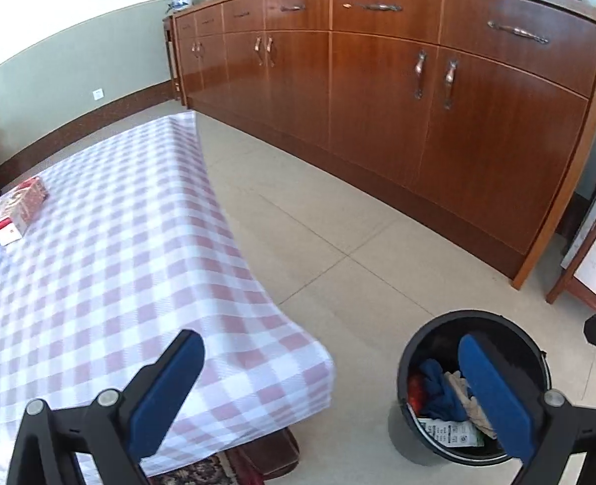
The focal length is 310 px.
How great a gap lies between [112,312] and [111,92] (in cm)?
267.1

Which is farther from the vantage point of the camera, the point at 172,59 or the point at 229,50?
the point at 172,59

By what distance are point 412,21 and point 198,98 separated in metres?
1.64

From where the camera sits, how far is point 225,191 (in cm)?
114.4

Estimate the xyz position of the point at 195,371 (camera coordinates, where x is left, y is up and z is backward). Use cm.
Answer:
(3.8, -4.6, -9.9)

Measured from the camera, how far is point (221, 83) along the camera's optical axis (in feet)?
4.92

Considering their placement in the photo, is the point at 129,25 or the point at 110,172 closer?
the point at 110,172

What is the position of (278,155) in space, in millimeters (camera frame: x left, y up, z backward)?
(91, 392, -1334)

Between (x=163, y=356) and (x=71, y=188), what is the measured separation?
40.6 cm

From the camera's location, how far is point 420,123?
0.74 m

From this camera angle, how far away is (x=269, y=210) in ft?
3.38

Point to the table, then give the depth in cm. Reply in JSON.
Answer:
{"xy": [89, 265], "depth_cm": 22.8}

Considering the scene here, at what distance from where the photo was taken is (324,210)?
1.01 m

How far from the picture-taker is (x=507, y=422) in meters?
0.06

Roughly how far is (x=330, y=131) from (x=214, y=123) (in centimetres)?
99.8

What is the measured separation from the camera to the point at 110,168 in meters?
0.37

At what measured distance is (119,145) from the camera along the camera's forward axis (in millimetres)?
437

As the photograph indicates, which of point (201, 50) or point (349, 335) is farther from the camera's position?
point (201, 50)
